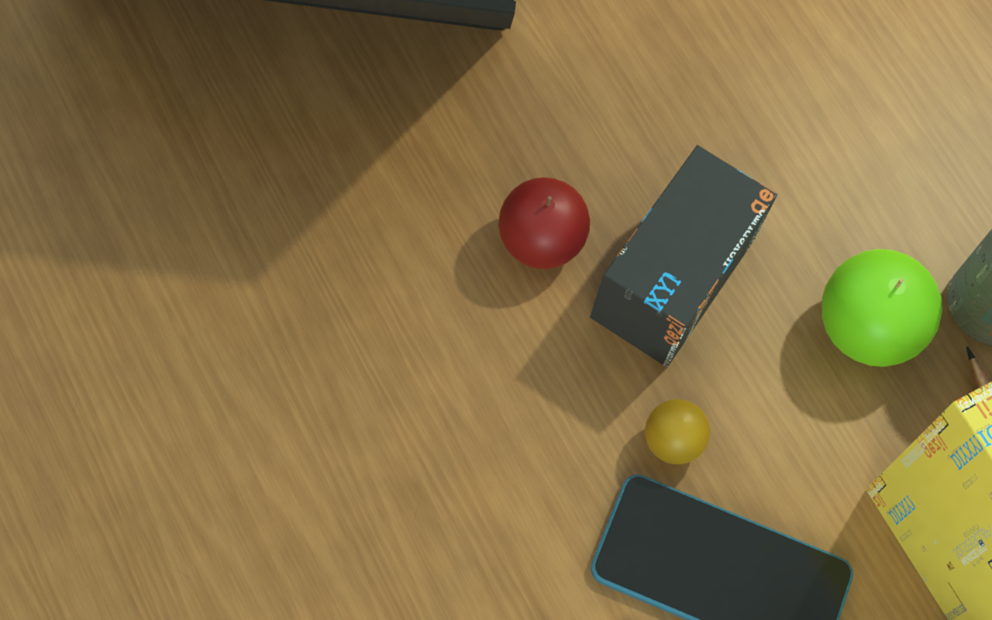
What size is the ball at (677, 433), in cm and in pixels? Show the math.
Real size ≈ 4.2 cm
Endpoints: (677, 399), (677, 463)
Size in pixels = 463 − 399 = 64 px
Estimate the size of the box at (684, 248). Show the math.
Real size ≈ 13.7 cm
Endpoints: (623, 338), (738, 170)
Size in pixels = √((738 − 623)² + (338 − 170)²) = 204 px
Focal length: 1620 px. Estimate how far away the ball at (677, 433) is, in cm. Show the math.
Depth = focal length × real size / size in pixels = 1620 × 4.2 / 64 = 106.3 cm
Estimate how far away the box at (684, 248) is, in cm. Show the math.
Depth = focal length × real size / size in pixels = 1620 × 13.7 / 204 = 108.8 cm
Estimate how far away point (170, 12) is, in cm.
118.4
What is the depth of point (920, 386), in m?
1.11
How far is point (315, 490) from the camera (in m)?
1.05
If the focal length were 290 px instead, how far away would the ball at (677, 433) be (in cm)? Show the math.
Depth = focal length × real size / size in pixels = 290 × 4.2 / 64 = 19.0 cm
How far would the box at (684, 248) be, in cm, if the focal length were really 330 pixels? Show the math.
Depth = focal length × real size / size in pixels = 330 × 13.7 / 204 = 22.2 cm
